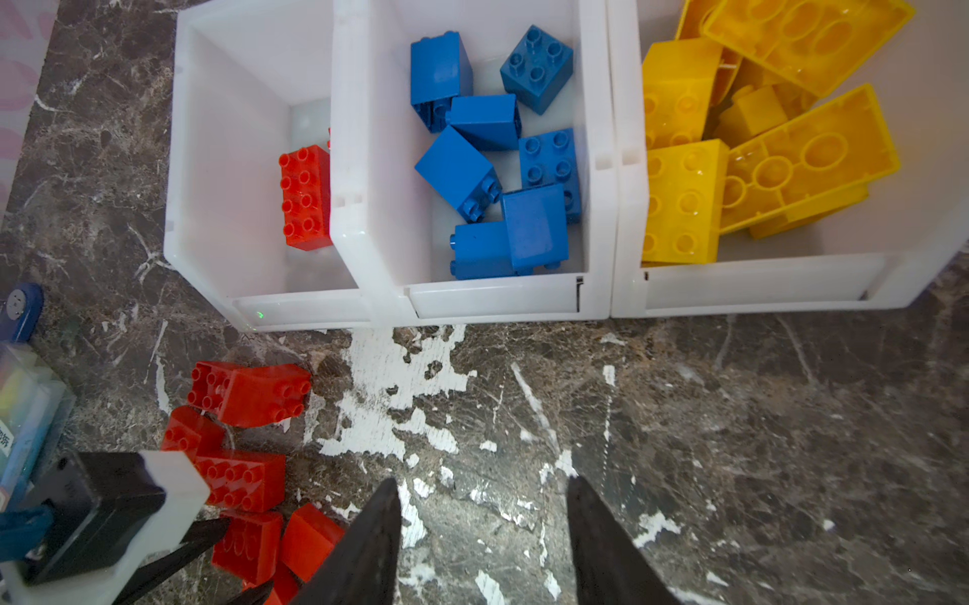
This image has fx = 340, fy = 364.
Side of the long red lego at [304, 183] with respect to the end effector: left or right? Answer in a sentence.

With respect to the fingers, the long red lego at [304, 183] is located on the left.

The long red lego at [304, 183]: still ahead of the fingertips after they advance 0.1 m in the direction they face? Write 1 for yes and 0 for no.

1

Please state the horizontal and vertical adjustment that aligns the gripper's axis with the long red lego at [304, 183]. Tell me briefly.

Move the gripper 0.124 m left and 0.051 m up.

